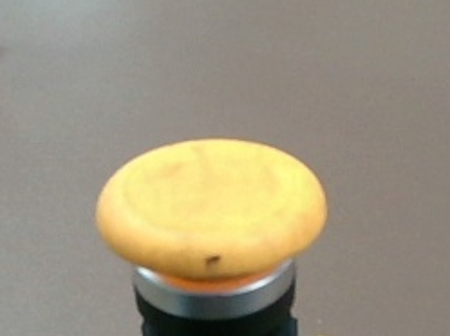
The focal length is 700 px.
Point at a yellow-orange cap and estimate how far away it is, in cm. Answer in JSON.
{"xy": [201, 210], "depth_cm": 10.8}
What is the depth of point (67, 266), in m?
0.255
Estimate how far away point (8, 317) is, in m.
0.233
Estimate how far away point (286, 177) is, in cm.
11.6
